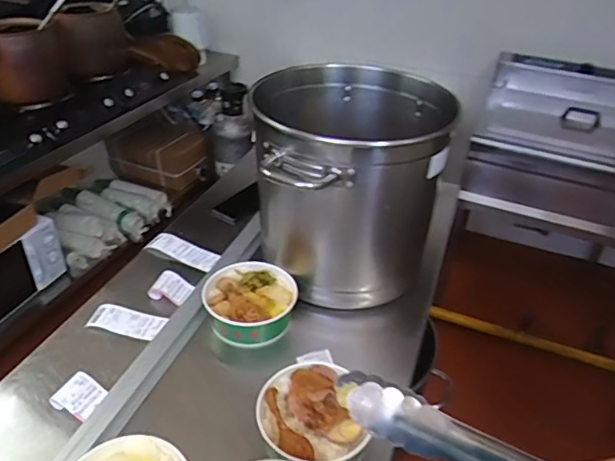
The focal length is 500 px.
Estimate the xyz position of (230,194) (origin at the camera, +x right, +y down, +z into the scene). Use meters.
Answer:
(-0.175, -0.082, 1.138)

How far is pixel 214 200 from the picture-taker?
1163 mm

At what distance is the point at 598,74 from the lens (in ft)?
5.173

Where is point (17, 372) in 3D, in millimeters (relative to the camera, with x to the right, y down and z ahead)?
(-454, 223, 790)

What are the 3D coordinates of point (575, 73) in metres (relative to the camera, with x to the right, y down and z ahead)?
(0.884, -0.519, 1.661)

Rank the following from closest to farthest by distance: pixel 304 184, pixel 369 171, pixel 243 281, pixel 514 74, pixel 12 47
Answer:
pixel 304 184 → pixel 369 171 → pixel 243 281 → pixel 12 47 → pixel 514 74

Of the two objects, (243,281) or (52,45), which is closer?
(243,281)

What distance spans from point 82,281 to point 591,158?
1.822 metres

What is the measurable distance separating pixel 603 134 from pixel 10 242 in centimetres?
211.0

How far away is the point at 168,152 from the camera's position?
95.24 inches

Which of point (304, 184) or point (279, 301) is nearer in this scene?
point (304, 184)

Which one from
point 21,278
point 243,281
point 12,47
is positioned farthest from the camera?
point 21,278

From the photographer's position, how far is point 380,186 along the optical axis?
852 mm

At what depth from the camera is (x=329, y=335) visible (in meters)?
0.965

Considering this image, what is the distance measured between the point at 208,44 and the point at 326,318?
79.20 inches

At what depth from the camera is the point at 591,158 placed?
1.529 meters

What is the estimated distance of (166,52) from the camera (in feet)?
6.740

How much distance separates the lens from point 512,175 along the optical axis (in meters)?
1.702

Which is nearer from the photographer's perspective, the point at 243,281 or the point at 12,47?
the point at 243,281

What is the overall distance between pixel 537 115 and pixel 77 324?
1.802 meters

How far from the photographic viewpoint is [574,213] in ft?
5.297

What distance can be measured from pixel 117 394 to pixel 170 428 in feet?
0.352

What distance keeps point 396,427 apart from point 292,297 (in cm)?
57.0
